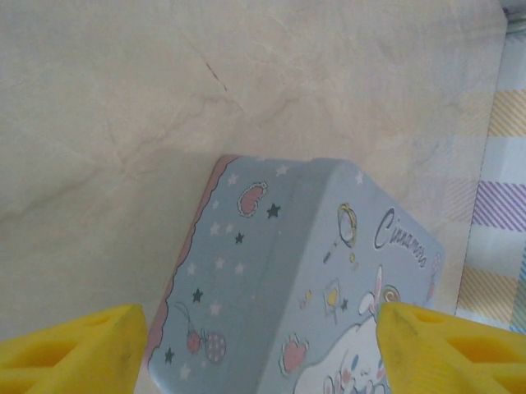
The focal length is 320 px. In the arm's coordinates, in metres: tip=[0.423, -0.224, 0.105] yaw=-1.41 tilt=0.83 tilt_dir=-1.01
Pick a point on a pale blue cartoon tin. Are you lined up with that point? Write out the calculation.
Pale blue cartoon tin: at (298, 248)
Going straight down, the gripper lands at: (133, 254)
Gap right in the picture ≈ 0.031 m
Gap up in the picture ≈ 0.012 m
Picture right, in the arm's axes = (cos(yaw), sin(yaw)) = (cos(-1.41), sin(-1.41)) = (0.160, -0.987)
Picture up, in the arm's axes = (-sin(yaw), cos(yaw)) = (0.987, 0.160)
Move = gap right × picture right + gap up × picture up = 0.031 × (0.160, -0.987) + 0.012 × (0.987, 0.160) = (0.017, -0.029) m
Goal = tip + move = (0.423, -0.224) + (0.017, -0.029) = (0.440, -0.253) m
Length of the move = √(0.017² + (-0.029)²) = 0.034 m
Lined up (within 0.02 m)? 0.034 ≥ 0.02, so no
